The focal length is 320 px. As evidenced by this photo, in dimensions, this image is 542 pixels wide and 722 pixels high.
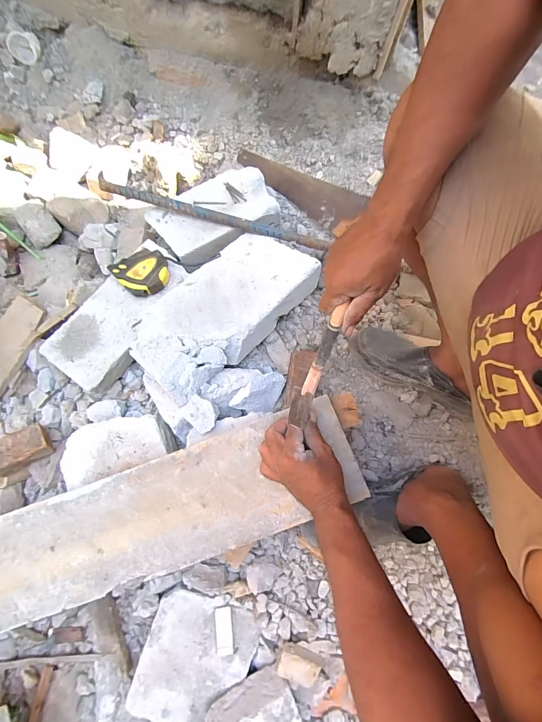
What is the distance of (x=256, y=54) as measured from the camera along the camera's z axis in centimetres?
90.8

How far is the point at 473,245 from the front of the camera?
1.298 feet

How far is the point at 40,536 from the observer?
1.710 feet

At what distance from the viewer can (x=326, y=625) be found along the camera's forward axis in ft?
1.870

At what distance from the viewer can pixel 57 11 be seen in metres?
0.982

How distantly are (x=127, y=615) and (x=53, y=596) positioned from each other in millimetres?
195

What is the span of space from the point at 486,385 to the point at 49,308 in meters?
0.853

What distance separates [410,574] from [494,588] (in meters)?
0.300

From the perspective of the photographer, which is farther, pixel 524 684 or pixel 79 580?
pixel 79 580

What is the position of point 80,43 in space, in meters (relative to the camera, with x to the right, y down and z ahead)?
(-0.583, -0.970, 0.984)

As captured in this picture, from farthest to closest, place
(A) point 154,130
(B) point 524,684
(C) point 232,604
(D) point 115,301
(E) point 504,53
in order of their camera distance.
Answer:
(A) point 154,130 > (D) point 115,301 > (C) point 232,604 > (E) point 504,53 > (B) point 524,684

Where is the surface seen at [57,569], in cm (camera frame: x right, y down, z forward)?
(-33.7, 33.0, 50.9)

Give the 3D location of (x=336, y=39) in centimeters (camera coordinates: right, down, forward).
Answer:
(16.0, -79.1, 79.3)

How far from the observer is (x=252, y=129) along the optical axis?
2.995 feet

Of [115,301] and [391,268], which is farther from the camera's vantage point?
[115,301]

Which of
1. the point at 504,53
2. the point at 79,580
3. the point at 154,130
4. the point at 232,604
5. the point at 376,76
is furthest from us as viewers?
the point at 154,130

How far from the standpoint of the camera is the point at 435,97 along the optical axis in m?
0.310

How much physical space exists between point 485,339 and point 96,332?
685 mm

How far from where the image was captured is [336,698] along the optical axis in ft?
1.950

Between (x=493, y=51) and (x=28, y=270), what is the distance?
0.985 metres

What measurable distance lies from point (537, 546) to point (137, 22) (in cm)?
146.6

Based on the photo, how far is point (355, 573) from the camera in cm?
33.9

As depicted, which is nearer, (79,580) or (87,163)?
(79,580)
